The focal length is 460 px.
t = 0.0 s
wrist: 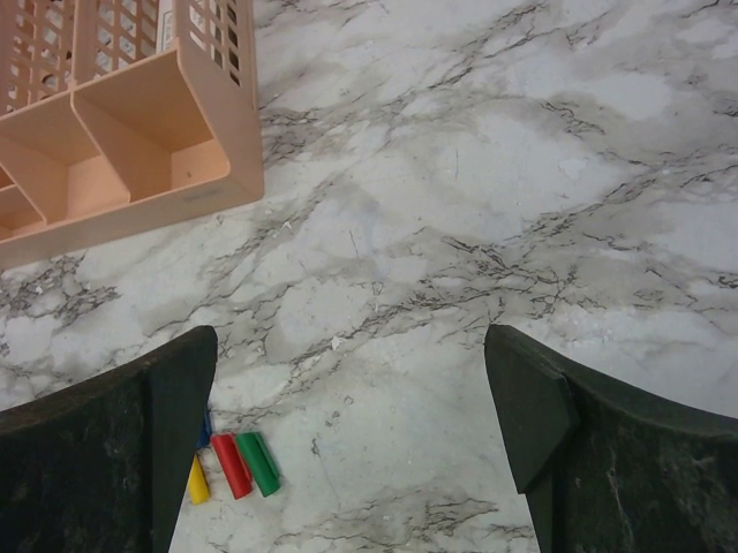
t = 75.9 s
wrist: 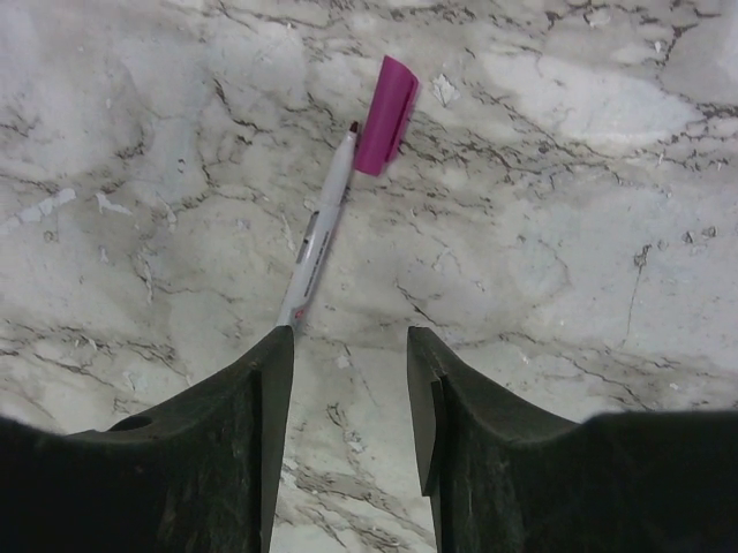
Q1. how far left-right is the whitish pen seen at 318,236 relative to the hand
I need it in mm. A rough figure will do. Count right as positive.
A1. -14

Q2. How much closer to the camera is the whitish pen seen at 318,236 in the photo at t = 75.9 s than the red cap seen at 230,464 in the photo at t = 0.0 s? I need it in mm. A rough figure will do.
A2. 100

